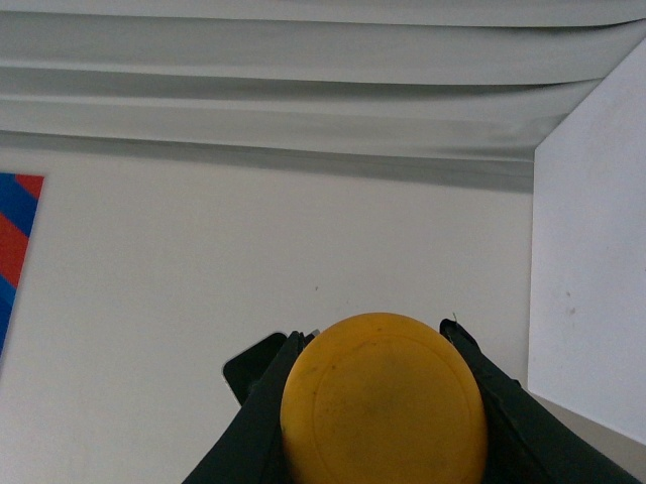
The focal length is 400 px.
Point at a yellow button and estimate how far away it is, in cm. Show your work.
Position in the image: (382, 407)
Opposite edges: (283, 398), (479, 398)
Size in the image = 479 - 283 = 196 px
Physical size ~ 3.5 cm
Distance from the camera = focal length * physical size / size in the image = 400 * 3.5 / 196 = 7.1 cm
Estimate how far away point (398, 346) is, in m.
0.072
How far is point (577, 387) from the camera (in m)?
0.576
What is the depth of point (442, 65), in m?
0.527
